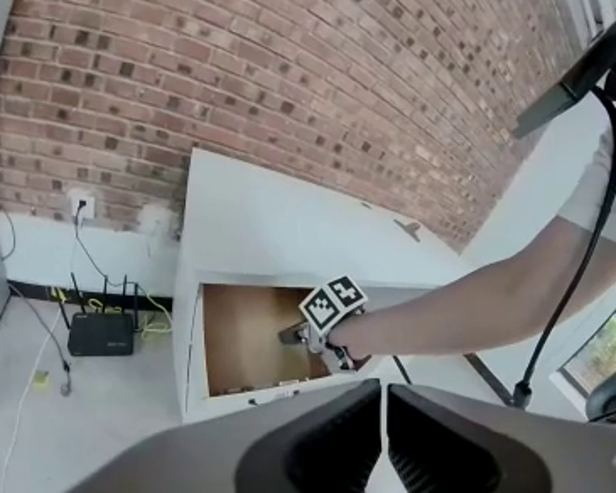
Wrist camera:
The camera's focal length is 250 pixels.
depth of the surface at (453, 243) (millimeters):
1793
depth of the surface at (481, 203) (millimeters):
1608
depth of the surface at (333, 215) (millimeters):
886
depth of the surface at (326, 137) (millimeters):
1008
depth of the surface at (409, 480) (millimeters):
74
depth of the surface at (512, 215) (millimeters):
1568
